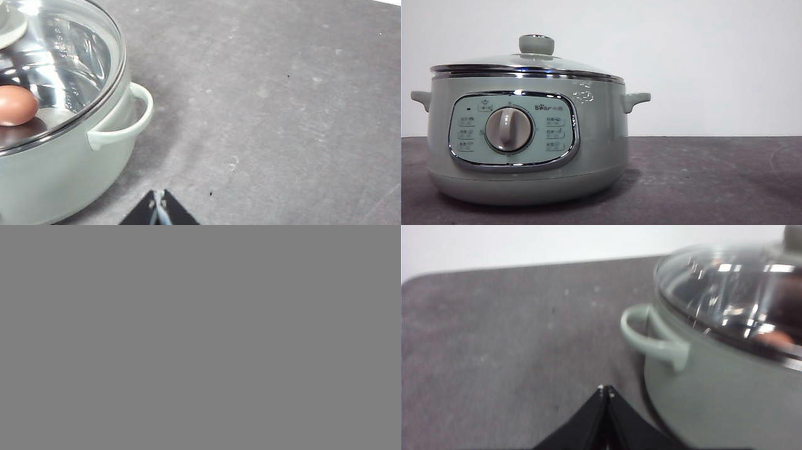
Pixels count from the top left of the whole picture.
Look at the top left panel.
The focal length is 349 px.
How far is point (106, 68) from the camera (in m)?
0.36
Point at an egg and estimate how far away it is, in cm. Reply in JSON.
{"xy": [9, 105], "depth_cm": 36.1}
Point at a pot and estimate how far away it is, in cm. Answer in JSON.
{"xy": [44, 170], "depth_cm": 28.3}
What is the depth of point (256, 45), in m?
0.56
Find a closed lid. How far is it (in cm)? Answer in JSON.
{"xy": [44, 40], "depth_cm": 41.1}
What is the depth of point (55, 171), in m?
0.29
